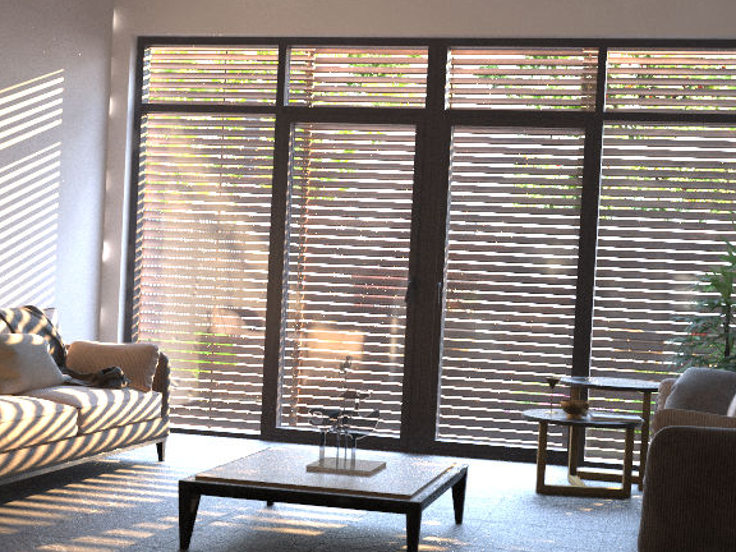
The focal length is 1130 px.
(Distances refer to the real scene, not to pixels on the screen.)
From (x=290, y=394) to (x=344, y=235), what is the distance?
1218mm

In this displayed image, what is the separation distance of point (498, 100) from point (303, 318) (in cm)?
209

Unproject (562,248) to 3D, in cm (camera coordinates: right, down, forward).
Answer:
(135, -19, 776)

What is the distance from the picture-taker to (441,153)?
793cm

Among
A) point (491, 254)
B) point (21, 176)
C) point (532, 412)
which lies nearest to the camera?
point (532, 412)

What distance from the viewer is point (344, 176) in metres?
8.19

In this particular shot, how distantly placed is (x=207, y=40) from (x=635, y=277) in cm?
354

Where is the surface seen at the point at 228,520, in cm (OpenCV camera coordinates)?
(-67, 117, 539)

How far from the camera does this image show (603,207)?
303 inches

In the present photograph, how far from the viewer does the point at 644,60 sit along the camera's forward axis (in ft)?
25.1

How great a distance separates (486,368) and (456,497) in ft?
7.93

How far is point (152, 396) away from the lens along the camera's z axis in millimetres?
6872

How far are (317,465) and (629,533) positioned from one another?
161 centimetres

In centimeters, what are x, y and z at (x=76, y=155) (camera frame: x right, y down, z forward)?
(-203, -84, 805)

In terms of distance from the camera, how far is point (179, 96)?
8.53 m

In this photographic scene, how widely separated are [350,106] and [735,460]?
4.76 meters

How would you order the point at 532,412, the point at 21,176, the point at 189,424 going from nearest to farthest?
the point at 532,412 → the point at 21,176 → the point at 189,424

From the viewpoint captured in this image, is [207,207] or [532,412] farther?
[207,207]

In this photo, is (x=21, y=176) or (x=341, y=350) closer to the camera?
(x=21, y=176)

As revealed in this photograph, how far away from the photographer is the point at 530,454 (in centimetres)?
771

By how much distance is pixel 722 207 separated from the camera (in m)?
7.49

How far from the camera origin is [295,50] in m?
8.30

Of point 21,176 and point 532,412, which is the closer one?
point 532,412
